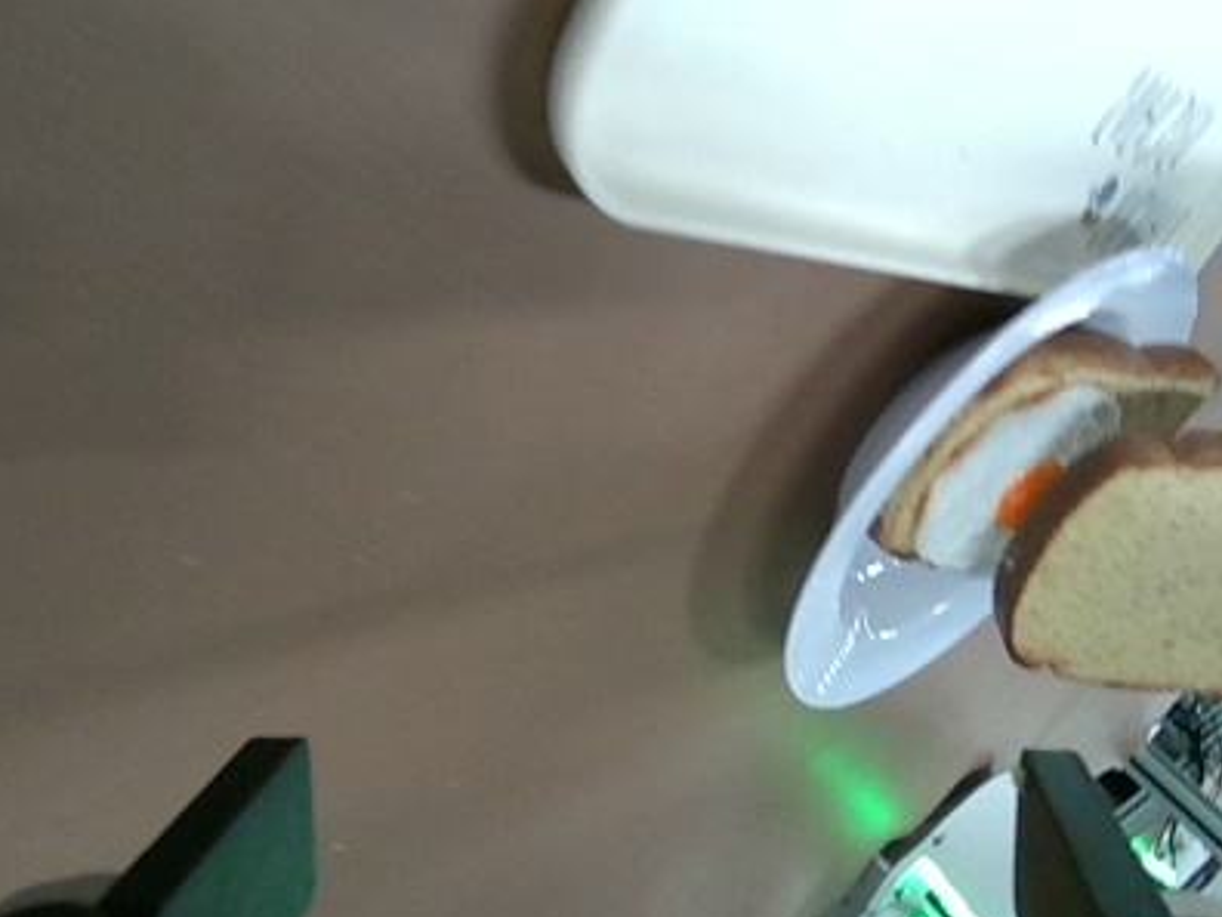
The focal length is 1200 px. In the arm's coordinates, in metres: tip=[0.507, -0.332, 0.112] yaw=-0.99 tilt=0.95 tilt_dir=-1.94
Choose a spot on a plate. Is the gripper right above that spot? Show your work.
Plate: at (877, 619)
Where the gripper would land: (289, 340)
Offset right in the picture ≈ 0.162 m
Offset up in the picture ≈ -0.254 m
Picture right, in the arm's axes = (cos(yaw), sin(yaw)) = (cos(-0.99), sin(-0.99)) = (0.549, -0.836)
Picture up, in the arm's axes = (-sin(yaw), cos(yaw)) = (0.836, 0.549)
Move = offset right × picture right + offset up × picture up = 0.162 × (0.549, -0.836) + (-0.254) × (0.836, 0.549) = (-0.123, -0.275) m
New position = tip + move = (0.507, -0.332) + (-0.123, -0.275) = (0.384, -0.607) m
Distance to move = √((-0.123)² + (-0.275)²) = 0.301 m
Lined up (within 0.02 m)? 0.301 ≥ 0.02, so no
